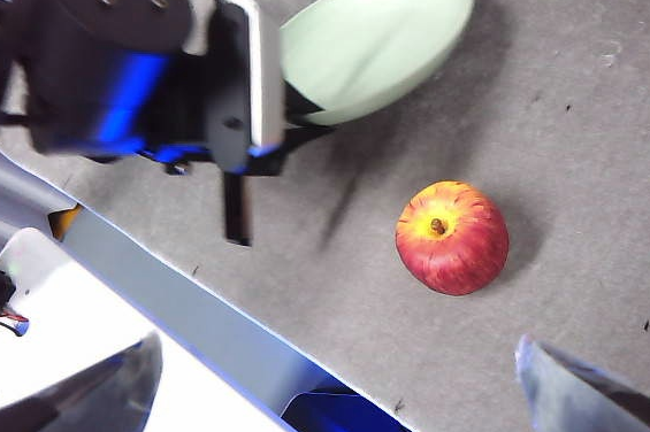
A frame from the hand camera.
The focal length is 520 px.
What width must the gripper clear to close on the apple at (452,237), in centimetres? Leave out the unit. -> 7.3
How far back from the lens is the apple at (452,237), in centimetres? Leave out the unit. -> 31.3
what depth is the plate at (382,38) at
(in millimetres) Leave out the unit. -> 408
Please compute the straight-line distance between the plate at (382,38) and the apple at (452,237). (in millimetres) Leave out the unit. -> 188
